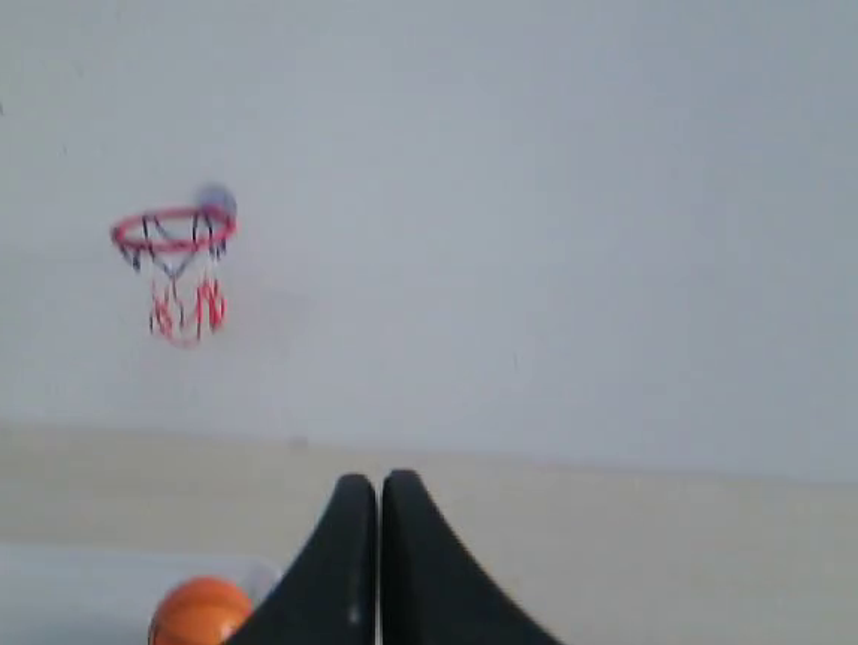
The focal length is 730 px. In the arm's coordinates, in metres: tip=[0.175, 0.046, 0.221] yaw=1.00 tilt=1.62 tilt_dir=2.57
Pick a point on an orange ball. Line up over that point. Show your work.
Orange ball: at (196, 627)
Spot straight below the gripper: below the picture
Error right in the picture ≈ -0.097 m
Error up in the picture ≈ 0.237 m
Picture right, in the arm's axes = (cos(yaw), sin(yaw)) = (cos(1.00), sin(1.00)) = (0.540, 0.841)
Picture up, in the arm's axes = (-sin(yaw), cos(yaw)) = (-0.841, 0.540)
Move = error right × picture right + error up × picture up = -0.097 × (0.540, 0.841) + 0.237 × (-0.841, 0.540) = (-0.252, 0.046) m
Goal = tip + move = (0.175, 0.046) + (-0.252, 0.046) = (-0.077, 0.092) m
Length of the move = √((-0.252)² + 0.046²) = 0.256 m
Lined up to begin with (within 0.02 m)? 0.256 ≥ 0.02, so no
